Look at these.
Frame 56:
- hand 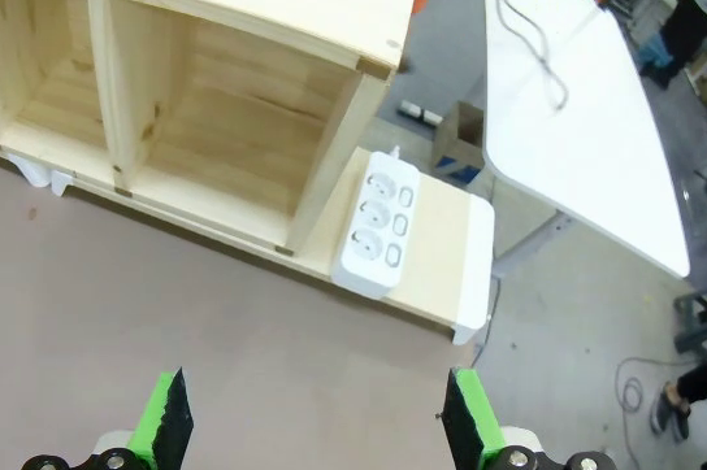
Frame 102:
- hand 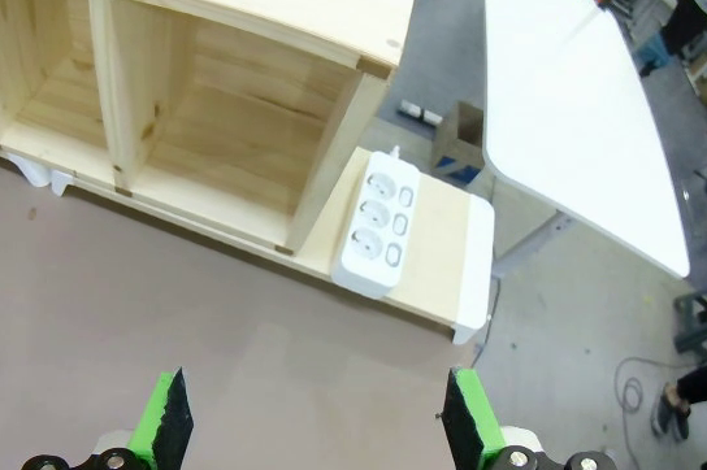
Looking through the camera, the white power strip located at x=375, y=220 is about 51.9 cm away.
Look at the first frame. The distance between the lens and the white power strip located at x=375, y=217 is 52.1 cm.
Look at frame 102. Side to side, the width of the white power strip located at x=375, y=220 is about 7.0 cm.
